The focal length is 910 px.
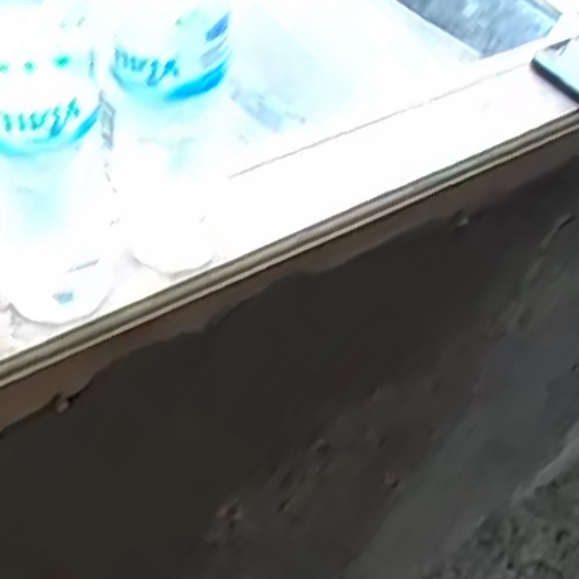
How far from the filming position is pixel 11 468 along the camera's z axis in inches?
36.81

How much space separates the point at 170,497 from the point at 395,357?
28.4 cm

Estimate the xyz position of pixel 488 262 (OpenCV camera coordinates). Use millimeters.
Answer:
(176, -24, 799)

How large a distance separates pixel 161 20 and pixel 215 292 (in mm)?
1490

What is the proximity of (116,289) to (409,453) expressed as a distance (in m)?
0.54

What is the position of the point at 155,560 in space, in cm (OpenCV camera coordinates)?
(-14.0, 28.3, 96.2)

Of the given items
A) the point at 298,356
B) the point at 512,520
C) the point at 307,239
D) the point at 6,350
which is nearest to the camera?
the point at 6,350

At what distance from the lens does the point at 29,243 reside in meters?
0.53

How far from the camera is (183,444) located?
95.4 centimetres

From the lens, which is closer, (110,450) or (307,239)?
(307,239)

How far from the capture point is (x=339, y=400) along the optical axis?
0.92m

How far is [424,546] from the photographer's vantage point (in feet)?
4.97

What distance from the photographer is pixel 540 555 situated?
1497mm

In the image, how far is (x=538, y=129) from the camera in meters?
0.67

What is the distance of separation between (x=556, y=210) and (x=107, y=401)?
485 millimetres

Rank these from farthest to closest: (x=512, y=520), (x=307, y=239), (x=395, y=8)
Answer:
(x=512, y=520), (x=395, y=8), (x=307, y=239)

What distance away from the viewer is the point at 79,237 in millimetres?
532

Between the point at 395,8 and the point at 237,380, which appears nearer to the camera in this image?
the point at 237,380

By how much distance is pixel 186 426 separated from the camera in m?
0.95

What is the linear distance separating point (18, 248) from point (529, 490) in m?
1.20

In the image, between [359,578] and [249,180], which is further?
[359,578]

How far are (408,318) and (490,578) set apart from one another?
0.78 metres

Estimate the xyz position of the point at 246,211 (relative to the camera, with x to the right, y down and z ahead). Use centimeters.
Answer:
(-3.0, -5.5, 63.9)
